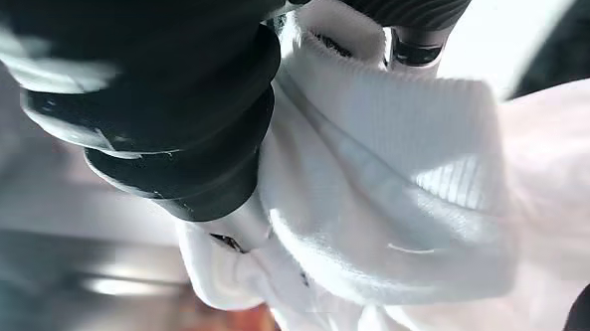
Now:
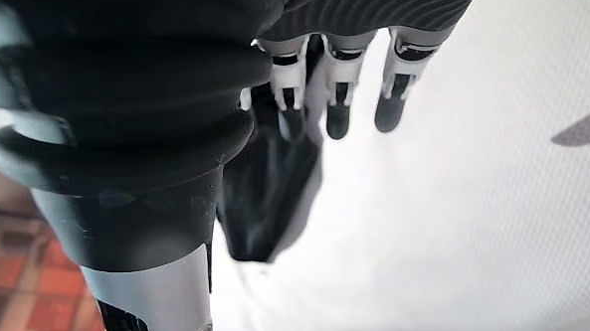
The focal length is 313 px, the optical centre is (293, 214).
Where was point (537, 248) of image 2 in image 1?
out of view
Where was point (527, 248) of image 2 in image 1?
out of view
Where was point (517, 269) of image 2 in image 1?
out of view
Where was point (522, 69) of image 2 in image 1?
out of view
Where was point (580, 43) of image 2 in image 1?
out of view
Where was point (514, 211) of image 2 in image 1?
out of view
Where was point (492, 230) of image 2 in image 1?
out of view
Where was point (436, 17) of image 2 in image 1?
on the gripper
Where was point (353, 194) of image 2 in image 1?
out of view
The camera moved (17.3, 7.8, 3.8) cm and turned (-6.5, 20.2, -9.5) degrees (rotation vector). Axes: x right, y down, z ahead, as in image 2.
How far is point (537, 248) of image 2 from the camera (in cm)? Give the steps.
Match in image 1: out of view, so can't triangulate
Estimated depth ≈ 20.6 cm
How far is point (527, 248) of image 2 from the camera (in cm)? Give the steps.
Match in image 1: out of view, so can't triangulate
Estimated depth ≈ 21.0 cm
